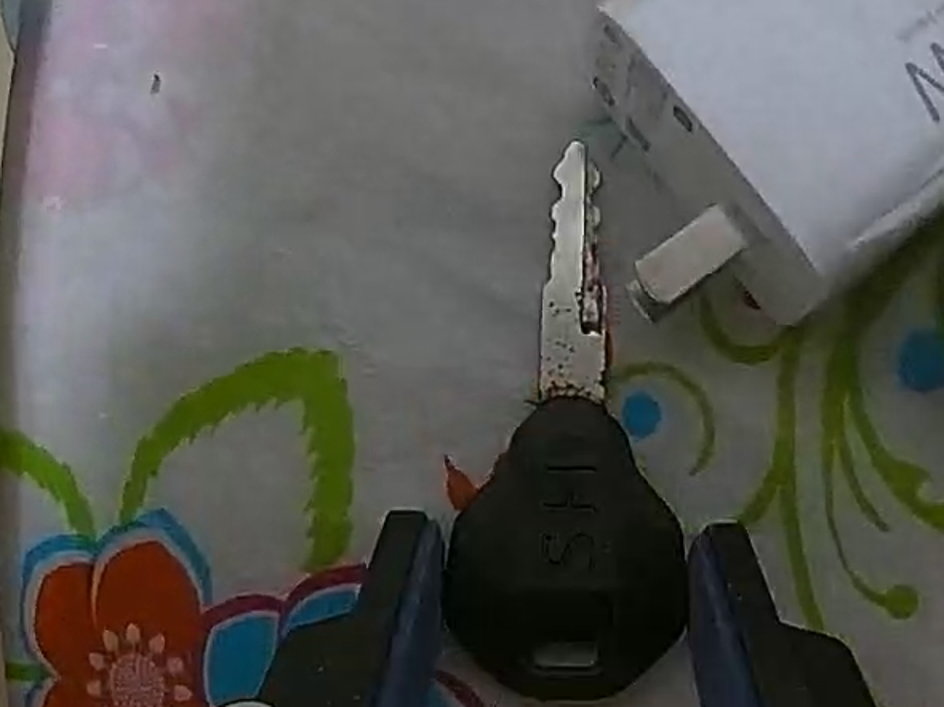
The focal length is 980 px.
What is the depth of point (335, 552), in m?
0.13
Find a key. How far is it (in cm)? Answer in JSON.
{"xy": [567, 562], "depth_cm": 12.0}
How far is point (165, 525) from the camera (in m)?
0.13
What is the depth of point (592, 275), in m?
0.13
